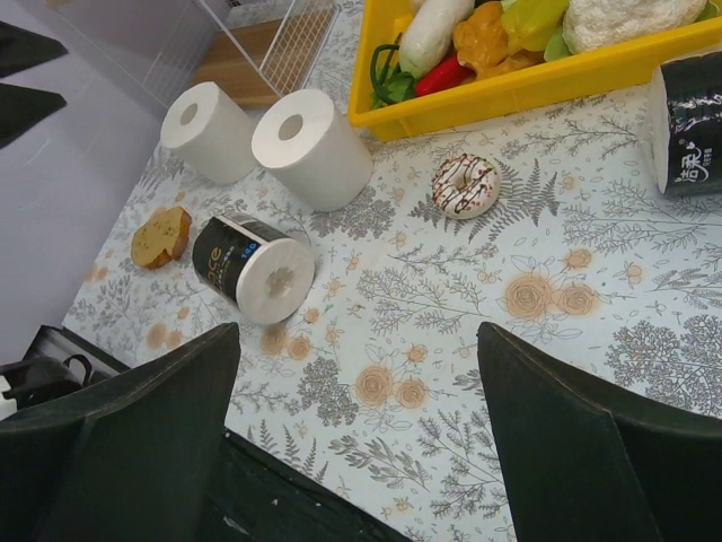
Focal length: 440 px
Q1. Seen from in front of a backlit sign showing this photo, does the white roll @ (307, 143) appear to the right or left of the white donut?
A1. Left

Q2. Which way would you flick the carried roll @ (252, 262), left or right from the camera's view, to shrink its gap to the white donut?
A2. Right

